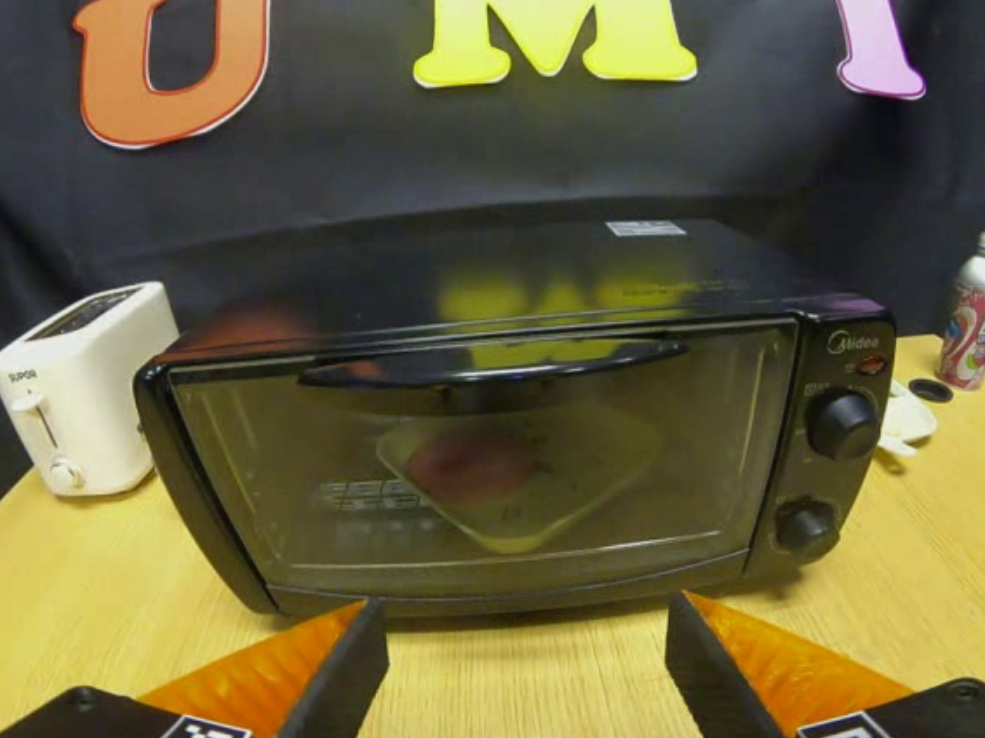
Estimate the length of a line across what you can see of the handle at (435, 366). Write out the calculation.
Actual span ≈ 14.2 cm
Opposite edges: (299, 376), (687, 350)
Span in pixels = √((687 - 299)² + (376 - 350)²) = 389 px
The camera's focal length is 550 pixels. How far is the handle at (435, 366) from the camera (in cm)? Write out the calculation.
Depth = focal length · actual span / span in pixels = 550 · 14.2 / 389 = 20.1 cm
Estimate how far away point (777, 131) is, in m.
0.581
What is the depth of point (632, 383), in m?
0.206
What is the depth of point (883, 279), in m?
0.678
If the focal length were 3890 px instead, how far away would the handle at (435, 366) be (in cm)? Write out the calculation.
Depth = focal length · actual span / span in pixels = 3890 · 14.2 / 389 = 142.0 cm
